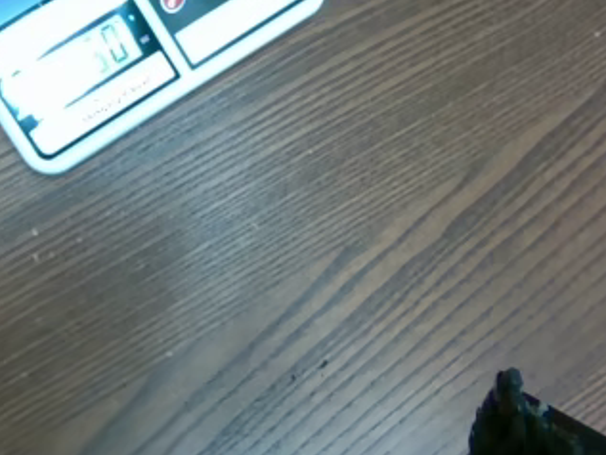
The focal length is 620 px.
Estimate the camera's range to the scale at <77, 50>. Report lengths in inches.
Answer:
roughly 9.5 inches
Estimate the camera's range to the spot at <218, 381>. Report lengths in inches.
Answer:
roughly 11.1 inches
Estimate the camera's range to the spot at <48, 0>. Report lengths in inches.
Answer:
roughly 9.2 inches
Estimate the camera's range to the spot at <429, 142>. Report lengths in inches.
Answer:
roughly 12.1 inches
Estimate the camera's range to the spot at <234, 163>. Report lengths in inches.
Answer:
roughly 11.0 inches
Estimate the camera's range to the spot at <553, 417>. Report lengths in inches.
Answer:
roughly 3.5 inches
